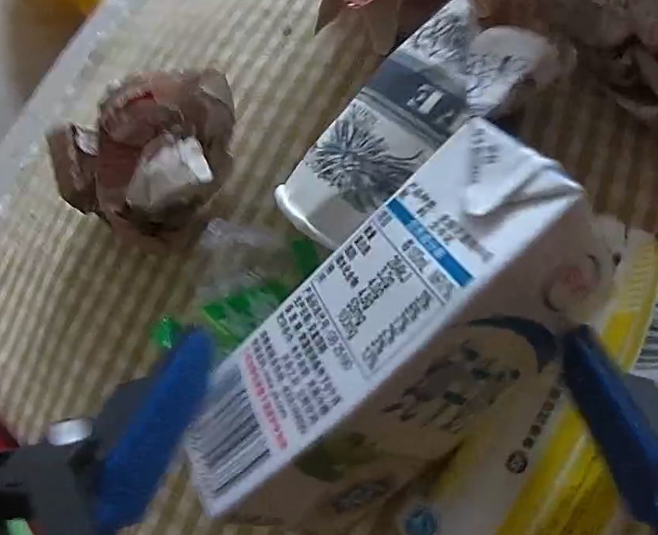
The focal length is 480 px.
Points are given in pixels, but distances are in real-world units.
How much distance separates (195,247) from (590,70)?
0.538 feet

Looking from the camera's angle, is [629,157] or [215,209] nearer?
[629,157]

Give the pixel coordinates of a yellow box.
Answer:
[556, 524]

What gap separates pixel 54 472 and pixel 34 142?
0.217 meters

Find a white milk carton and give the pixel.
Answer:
[391,303]

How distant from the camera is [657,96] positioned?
5.48 inches

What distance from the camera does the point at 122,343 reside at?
17.1cm

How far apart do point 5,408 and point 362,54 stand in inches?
8.79

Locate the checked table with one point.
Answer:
(94, 288)

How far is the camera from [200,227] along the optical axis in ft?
0.577

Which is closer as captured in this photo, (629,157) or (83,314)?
(629,157)

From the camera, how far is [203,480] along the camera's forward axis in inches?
3.92

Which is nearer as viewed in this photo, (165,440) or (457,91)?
(165,440)

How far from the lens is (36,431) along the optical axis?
0.170 metres

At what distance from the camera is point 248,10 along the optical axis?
8.04 inches

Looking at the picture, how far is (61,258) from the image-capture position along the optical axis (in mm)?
191

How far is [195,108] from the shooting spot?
0.151 m

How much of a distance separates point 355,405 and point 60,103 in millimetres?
232

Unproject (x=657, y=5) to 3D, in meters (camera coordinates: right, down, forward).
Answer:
(0.111, -0.086, 0.118)

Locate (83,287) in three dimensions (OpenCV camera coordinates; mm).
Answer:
(-103, 11, 183)
